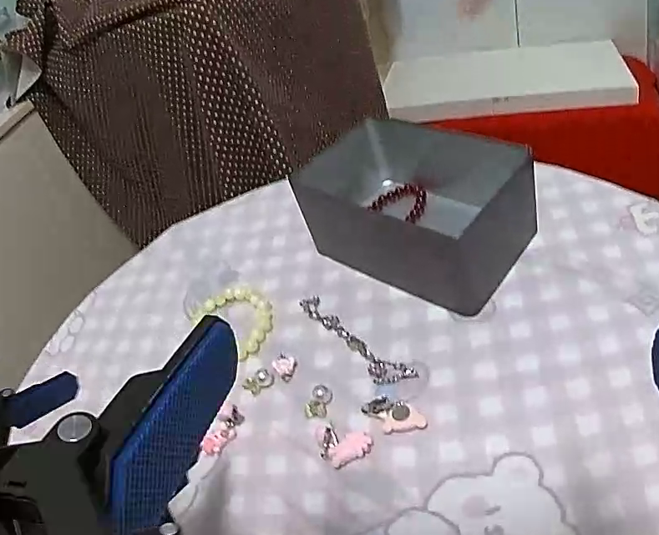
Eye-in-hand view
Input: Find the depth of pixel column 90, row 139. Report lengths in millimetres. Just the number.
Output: 904
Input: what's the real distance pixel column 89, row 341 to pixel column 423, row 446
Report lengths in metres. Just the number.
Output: 0.285
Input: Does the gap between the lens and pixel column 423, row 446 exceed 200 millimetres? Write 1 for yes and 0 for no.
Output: 1
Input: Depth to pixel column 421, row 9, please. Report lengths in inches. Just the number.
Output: 49.8
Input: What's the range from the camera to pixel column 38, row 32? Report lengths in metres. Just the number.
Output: 0.776
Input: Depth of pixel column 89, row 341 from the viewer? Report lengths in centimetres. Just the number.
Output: 39.8
